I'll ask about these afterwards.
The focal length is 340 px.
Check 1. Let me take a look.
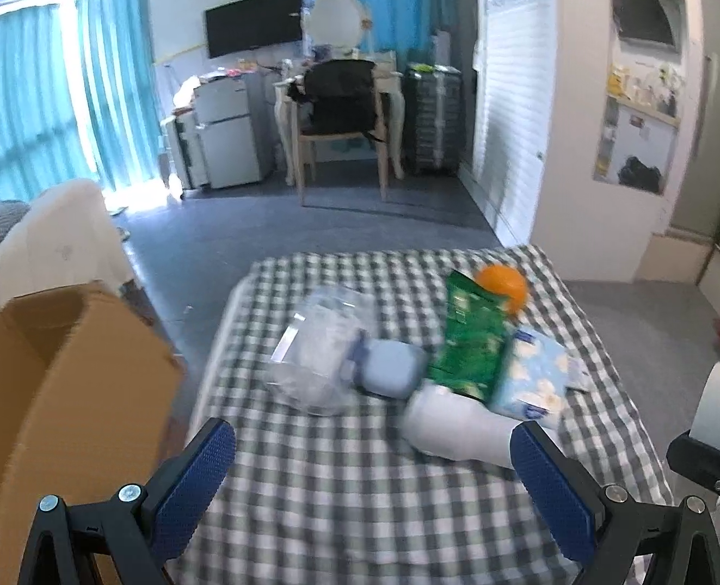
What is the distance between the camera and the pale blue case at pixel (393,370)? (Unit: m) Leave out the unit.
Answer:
0.25
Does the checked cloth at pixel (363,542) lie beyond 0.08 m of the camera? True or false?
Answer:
true
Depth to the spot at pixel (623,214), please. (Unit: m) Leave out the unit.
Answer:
0.96
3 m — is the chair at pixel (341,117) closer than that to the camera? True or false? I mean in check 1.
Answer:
true
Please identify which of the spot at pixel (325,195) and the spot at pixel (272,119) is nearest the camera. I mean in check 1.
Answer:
spot at pixel (325,195)
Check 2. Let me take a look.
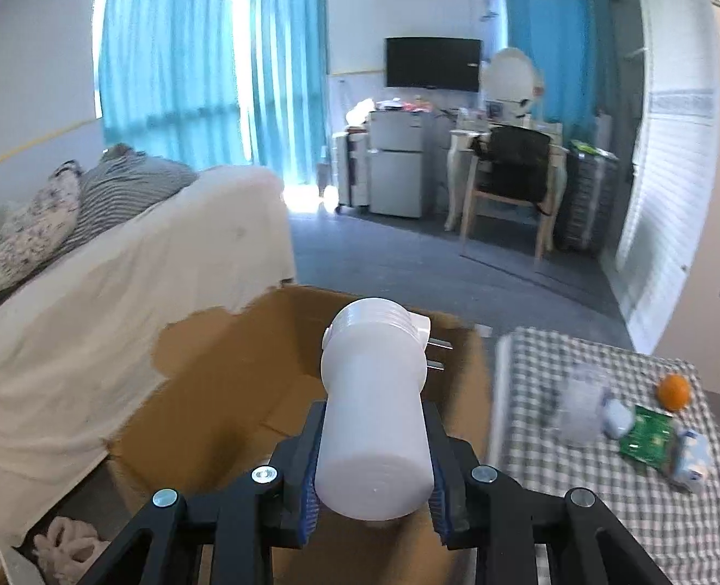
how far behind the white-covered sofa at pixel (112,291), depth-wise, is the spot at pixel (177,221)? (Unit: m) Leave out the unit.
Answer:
0.20
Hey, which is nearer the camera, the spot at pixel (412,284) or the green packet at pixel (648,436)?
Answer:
green packet at pixel (648,436)
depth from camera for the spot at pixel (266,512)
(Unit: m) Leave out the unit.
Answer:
0.06
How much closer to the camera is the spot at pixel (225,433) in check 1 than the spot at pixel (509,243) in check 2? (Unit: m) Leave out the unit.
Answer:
1.97
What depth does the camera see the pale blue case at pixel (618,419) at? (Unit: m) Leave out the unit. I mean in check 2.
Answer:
0.29
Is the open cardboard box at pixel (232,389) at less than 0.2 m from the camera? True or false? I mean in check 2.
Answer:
false
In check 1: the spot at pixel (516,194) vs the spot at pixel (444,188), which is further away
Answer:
spot at pixel (444,188)
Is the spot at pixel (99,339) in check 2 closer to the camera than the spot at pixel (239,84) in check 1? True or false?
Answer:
true
